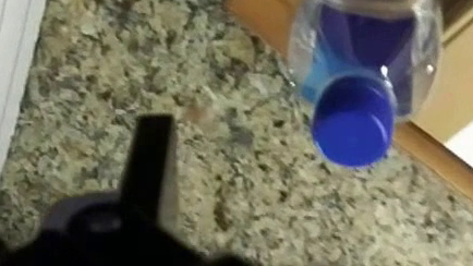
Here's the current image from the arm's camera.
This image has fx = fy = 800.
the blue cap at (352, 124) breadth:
0.029 meters
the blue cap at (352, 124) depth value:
0.291 meters
